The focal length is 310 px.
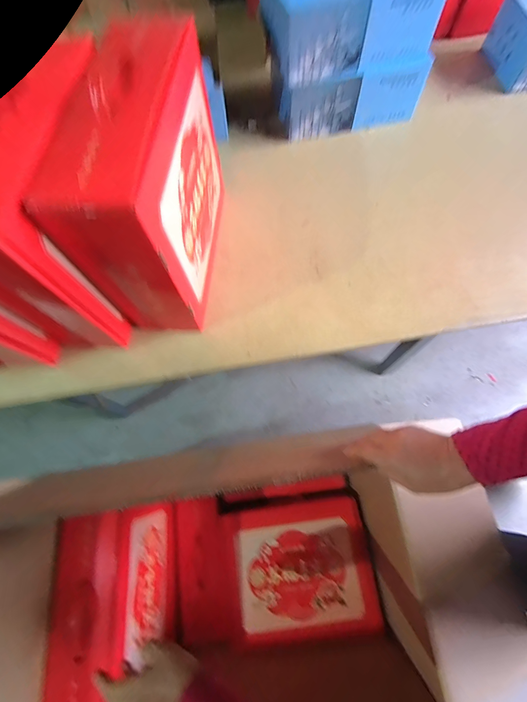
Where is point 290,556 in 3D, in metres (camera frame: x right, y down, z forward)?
(0.062, 0.468, 0.698)

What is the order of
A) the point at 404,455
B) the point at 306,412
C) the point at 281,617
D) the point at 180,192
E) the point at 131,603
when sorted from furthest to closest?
1. the point at 306,412
2. the point at 281,617
3. the point at 131,603
4. the point at 180,192
5. the point at 404,455

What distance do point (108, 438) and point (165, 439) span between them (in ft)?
0.707

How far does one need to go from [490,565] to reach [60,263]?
824mm

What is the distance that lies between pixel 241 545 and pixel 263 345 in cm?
50.7

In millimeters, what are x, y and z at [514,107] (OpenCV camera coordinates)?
(557, -541, 680)

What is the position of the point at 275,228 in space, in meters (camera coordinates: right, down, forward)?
(0.024, -0.248, 0.617)

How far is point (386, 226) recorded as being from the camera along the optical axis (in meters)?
0.603

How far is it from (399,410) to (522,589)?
2.109ft

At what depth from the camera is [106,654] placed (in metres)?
0.490

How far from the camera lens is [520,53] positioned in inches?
27.22

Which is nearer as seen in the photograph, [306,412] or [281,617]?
[281,617]

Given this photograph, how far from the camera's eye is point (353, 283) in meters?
0.562

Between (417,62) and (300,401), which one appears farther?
(300,401)

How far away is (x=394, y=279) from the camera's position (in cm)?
55.6

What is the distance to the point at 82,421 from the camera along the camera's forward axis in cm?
114.9

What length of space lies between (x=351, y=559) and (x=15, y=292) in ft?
2.667

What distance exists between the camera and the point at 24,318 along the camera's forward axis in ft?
1.490

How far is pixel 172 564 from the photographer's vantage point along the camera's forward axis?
2.434ft

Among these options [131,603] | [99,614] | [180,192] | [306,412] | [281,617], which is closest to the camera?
[180,192]

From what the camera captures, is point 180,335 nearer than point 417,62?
Yes

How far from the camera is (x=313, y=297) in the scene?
56.0 cm

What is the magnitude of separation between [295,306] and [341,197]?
26.7 cm
